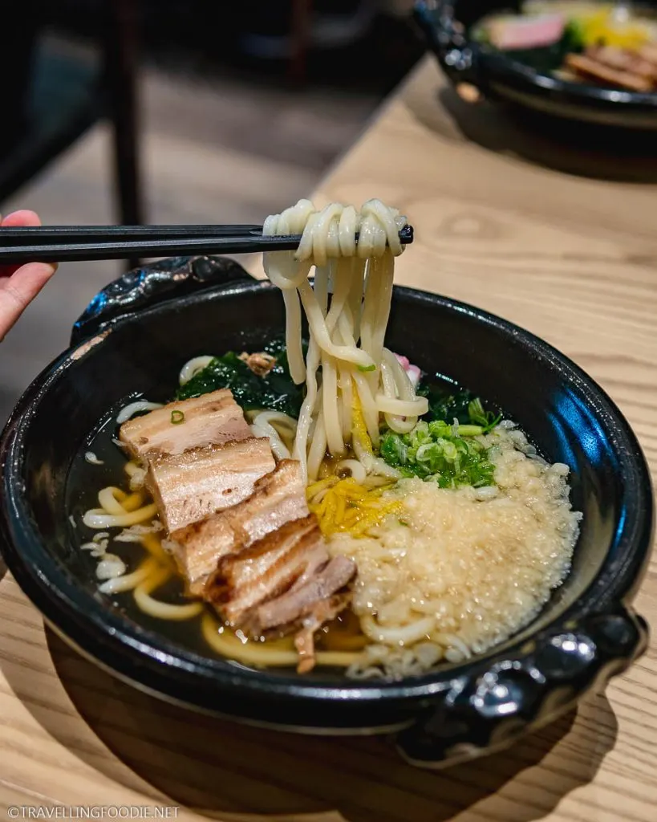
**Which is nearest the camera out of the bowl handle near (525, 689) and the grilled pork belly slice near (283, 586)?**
The bowl handle.

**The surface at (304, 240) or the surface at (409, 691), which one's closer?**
The surface at (409, 691).

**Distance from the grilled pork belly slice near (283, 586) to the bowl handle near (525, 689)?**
110 millimeters.

